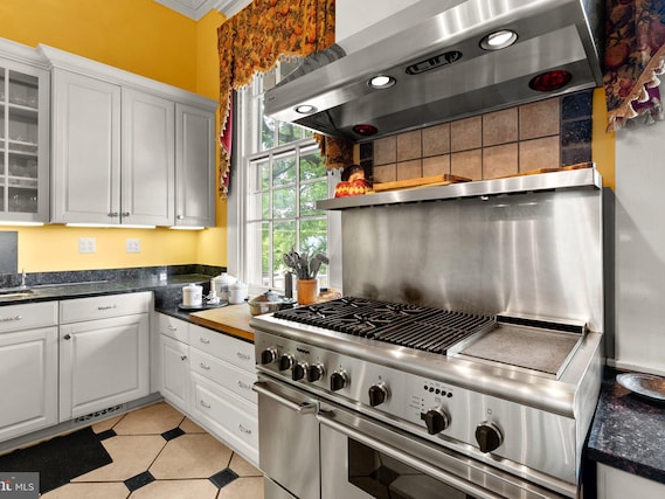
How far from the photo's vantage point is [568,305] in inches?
49.7

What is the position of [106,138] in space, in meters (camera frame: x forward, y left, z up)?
(2.67, 1.65, 0.81)

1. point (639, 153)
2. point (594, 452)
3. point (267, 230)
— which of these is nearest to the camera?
point (594, 452)

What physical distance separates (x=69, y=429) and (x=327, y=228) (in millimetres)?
2089

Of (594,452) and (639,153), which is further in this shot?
(639,153)

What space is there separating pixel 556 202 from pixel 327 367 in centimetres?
97

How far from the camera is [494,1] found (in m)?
0.93

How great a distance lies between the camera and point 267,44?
97.0 inches

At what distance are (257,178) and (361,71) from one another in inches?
76.1

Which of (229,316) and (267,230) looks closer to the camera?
(229,316)

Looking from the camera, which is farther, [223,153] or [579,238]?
[223,153]

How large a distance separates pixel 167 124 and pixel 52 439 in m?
2.34

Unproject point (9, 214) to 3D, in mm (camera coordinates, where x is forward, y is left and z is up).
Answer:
(2319, 2052, 223)

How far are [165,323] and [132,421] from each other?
0.67 m

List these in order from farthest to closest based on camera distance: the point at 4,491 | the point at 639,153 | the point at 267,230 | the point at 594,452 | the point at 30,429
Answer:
the point at 267,230
the point at 30,429
the point at 4,491
the point at 639,153
the point at 594,452

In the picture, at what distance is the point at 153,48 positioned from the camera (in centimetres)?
327

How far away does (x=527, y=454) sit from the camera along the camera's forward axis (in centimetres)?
79

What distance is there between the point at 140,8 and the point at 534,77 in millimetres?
3380

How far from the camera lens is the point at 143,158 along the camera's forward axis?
9.37ft

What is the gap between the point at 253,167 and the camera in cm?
303

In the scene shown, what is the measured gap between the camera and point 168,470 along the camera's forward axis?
6.33 feet

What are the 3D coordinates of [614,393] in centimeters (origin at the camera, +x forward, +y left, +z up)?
(106, -81, -42)

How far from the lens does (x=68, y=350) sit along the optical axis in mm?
2271
